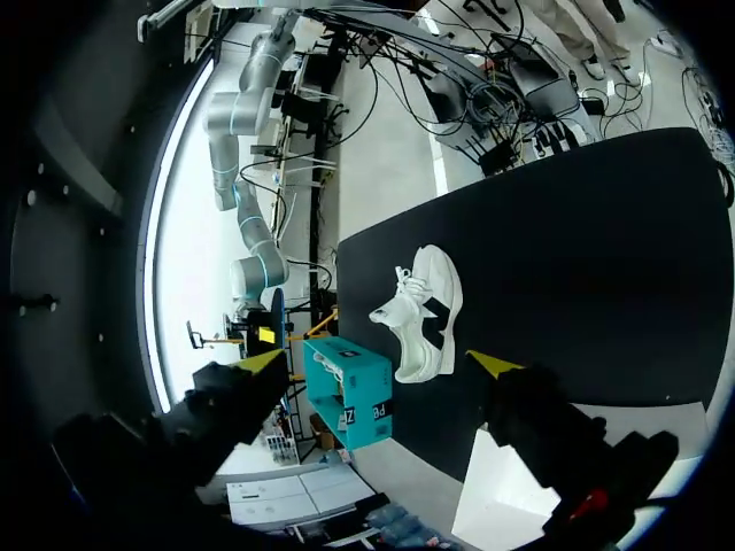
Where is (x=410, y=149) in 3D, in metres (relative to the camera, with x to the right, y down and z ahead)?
(0.286, -0.968, 1.809)

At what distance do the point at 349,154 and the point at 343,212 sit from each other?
767mm

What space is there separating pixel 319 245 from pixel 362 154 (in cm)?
154.7

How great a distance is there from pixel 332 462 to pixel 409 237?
11.749 feet

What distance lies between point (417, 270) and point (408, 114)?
1908mm

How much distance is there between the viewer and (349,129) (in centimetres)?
280.4

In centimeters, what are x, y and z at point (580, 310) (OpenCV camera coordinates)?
(30.4, 6.4, 25.9)

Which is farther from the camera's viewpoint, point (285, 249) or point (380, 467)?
point (285, 249)

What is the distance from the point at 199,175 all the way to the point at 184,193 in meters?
0.35

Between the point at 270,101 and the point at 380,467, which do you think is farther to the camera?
the point at 380,467

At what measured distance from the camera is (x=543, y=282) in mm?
318

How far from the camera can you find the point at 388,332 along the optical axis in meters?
0.68

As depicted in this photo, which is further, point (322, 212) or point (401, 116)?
point (322, 212)

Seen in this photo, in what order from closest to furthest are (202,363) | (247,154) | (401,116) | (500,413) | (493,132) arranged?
(500,413)
(493,132)
(401,116)
(202,363)
(247,154)

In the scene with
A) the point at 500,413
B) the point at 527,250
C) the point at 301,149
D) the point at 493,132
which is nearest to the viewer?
the point at 500,413

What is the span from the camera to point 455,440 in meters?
0.44

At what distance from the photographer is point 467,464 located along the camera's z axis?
391 millimetres

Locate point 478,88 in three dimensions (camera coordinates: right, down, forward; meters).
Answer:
(0.462, -0.805, 0.795)

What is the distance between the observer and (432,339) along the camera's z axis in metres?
0.44

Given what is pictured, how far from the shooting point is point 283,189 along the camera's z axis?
278.1 cm

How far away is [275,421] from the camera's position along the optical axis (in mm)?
2719

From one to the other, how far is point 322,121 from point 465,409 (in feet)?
11.79

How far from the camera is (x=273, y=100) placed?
7.964 ft
